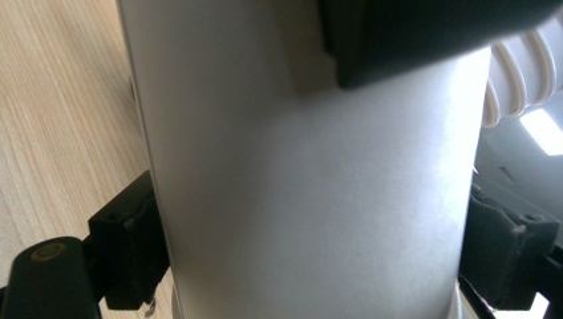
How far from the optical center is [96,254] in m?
0.060

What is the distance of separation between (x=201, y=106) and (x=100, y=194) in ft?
0.480

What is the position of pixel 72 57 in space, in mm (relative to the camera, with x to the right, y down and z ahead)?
(-146, -71, 200)

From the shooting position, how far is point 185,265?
0.206 feet

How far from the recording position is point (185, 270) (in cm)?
6.4

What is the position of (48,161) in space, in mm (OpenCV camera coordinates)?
(-118, 1, 146)

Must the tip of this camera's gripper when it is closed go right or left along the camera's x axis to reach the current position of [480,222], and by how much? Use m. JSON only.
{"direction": "right", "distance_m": 0.039}

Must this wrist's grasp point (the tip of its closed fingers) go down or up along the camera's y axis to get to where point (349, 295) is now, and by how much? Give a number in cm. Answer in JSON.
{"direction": "down", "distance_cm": 2.0}

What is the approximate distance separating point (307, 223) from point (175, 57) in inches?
1.38

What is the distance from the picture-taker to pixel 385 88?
4.4 cm

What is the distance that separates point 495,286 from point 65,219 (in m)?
0.169

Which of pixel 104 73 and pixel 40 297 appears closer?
pixel 40 297

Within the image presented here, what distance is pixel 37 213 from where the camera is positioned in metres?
0.129

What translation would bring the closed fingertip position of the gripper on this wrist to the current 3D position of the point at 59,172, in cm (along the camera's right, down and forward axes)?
(-12.3, 0.0, 3.6)

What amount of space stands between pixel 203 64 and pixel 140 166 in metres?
0.176

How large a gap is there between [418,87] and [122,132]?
0.675 ft

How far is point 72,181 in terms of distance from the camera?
0.495ft

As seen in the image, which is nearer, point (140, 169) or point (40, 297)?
point (40, 297)

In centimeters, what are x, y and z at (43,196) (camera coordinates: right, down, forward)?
(-11.2, 1.7, 13.5)

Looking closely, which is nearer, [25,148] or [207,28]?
[207,28]

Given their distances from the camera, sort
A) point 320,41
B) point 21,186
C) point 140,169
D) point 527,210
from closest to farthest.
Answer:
point 320,41 → point 527,210 → point 21,186 → point 140,169

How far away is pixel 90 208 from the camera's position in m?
0.152

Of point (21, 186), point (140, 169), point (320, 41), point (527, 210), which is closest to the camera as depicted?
point (320, 41)

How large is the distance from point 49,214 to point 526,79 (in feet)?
0.853

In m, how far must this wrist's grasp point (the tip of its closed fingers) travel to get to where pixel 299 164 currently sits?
0.066

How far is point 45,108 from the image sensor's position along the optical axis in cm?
16.1

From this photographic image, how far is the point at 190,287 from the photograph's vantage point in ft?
0.212
